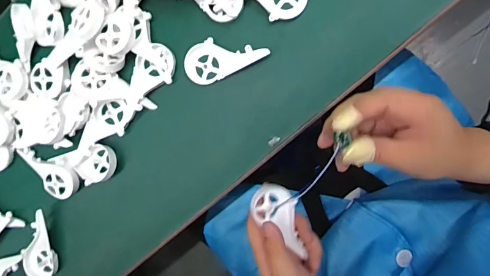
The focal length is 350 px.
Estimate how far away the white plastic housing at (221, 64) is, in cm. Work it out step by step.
Endpoints: (197, 84), (267, 48)
True size ≈ 8.7 cm
Apparent size = √((267 - 197)² + (84 - 48)²) = 79 px
Distance from the camera = focal length × true size / apparent size = 350 × 8.7 / 79 = 38.5 cm
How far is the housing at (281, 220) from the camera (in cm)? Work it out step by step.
Endpoints: (250, 206), (307, 251)
True size ≈ 8.0 cm
Apparent size = √((307 - 250)² + (251 - 206)²) = 73 px
Distance from the camera = focal length × true size / apparent size = 350 × 8.0 / 73 = 38.4 cm
